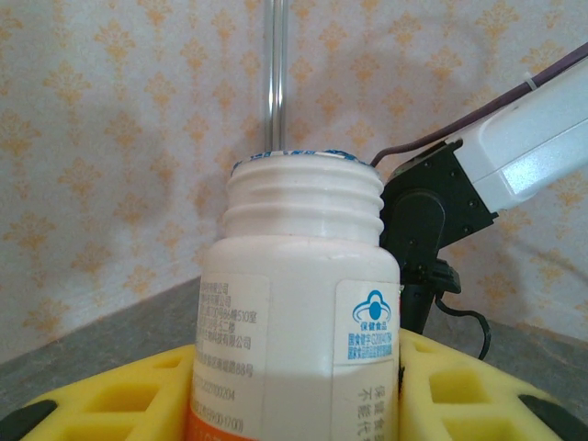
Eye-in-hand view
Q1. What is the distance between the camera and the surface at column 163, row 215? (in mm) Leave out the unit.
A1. 636

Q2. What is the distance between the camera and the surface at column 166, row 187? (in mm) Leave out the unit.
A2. 629

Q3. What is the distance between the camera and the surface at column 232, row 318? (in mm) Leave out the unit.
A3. 63

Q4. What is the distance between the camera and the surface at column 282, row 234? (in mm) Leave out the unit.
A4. 67

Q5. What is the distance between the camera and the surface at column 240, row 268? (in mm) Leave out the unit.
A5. 64

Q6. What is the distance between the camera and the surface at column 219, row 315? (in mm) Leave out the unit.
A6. 66

